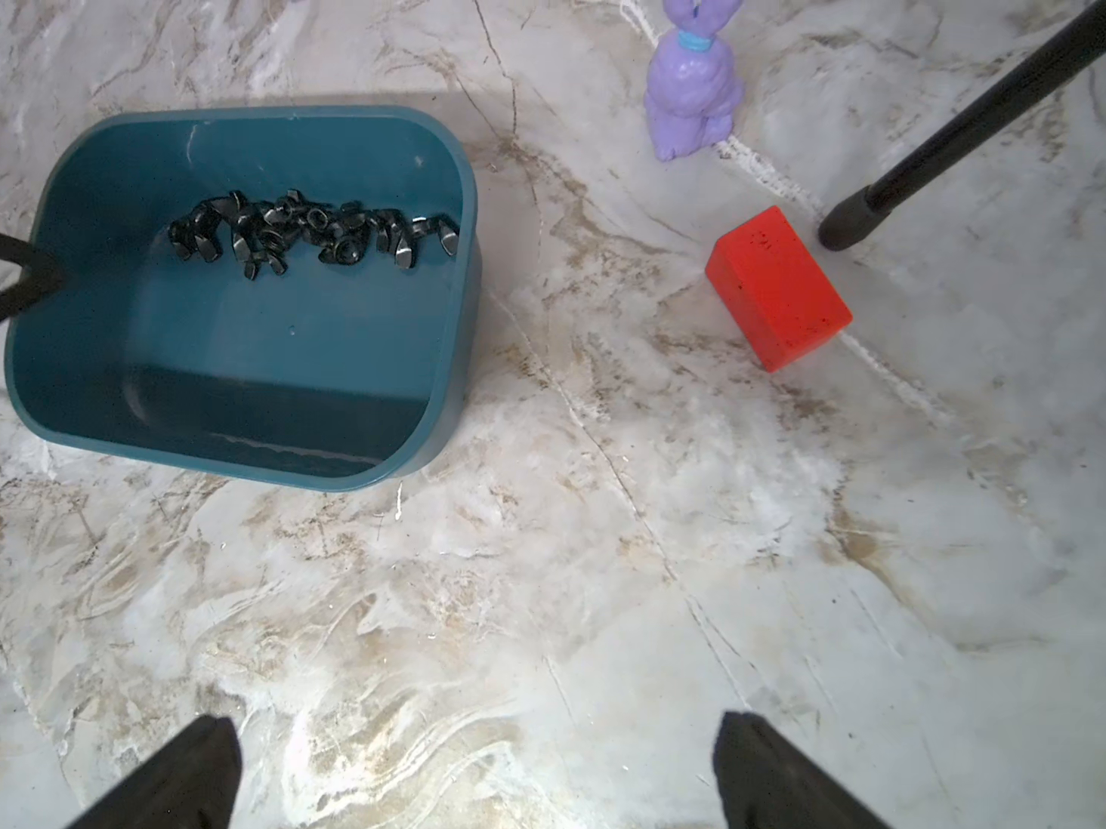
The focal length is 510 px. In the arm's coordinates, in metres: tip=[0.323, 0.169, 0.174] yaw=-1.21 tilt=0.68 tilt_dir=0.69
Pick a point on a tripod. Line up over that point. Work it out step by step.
Tripod: pixel (943, 134)
Spot straight below the gripper: (564, 624)
Offset right in the image ≈ 0.143 m
Offset up in the image ≈ 0.169 m
Image right, in the arm's axes = (cos(yaw), sin(yaw)) = (cos(-1.21), sin(-1.21)) = (0.353, -0.936)
Image up, in the arm's axes = (-sin(yaw), cos(yaw)) = (0.936, 0.353)
Move = offset right × image right + offset up × image up = 0.143 × (0.353, -0.936) + 0.169 × (0.936, 0.353) = (0.209, -0.074) m
Target = tip + move = (0.323, 0.169) + (0.209, -0.074) = (0.532, 0.095) m
Length of the move = √(0.209² + (-0.074)²) = 0.222 m
Lined up before the move (within 0.02 m)? 0.222 ≥ 0.02, so no
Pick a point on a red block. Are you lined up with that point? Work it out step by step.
Red block: pixel (776, 286)
Spot straight below the gripper: (564, 624)
Offset right in the image ≈ 0.094 m
Offset up in the image ≈ 0.135 m
Image right, in the arm's axes = (cos(yaw), sin(yaw)) = (cos(-1.21), sin(-1.21)) = (0.353, -0.936)
Image up, in the arm's axes = (-sin(yaw), cos(yaw)) = (0.936, 0.353)
Move = offset right × image right + offset up × image up = 0.094 × (0.353, -0.936) + 0.135 × (0.936, 0.353) = (0.160, -0.040) m
Target = tip + move = (0.323, 0.169) + (0.160, -0.040) = (0.483, 0.129) m
Length of the move = √(0.160² + (-0.040)²) = 0.165 m
Lined up (within 0.02 m)? 0.165 ≥ 0.02, so no
